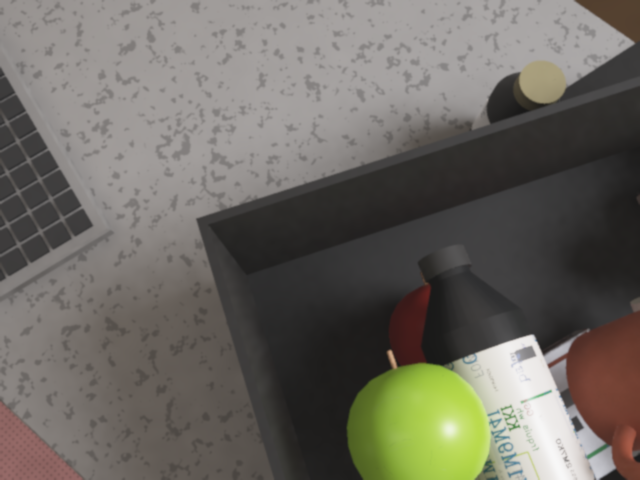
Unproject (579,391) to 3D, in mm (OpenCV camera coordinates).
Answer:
(148, 86, 359)

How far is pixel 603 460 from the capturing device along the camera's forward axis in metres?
0.434

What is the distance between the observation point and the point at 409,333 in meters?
0.417

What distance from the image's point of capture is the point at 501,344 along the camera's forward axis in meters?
0.340

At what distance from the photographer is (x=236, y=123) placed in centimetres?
52.2

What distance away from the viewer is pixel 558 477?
1.048ft

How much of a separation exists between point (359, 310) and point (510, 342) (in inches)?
6.30

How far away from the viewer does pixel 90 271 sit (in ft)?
1.628

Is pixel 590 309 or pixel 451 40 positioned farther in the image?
pixel 451 40

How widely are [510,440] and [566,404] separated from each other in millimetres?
138

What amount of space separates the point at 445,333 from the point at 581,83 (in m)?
0.294

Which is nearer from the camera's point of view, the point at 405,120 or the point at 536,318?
the point at 536,318

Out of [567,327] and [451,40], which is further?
[451,40]

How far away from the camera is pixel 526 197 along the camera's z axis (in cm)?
50.2

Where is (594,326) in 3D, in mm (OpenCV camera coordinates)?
(210, 66, 480)

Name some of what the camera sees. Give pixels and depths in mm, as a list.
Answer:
- bottle (499, 373): 335 mm

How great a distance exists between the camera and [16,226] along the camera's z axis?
1.597 ft

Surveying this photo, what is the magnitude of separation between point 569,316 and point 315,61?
0.955 feet
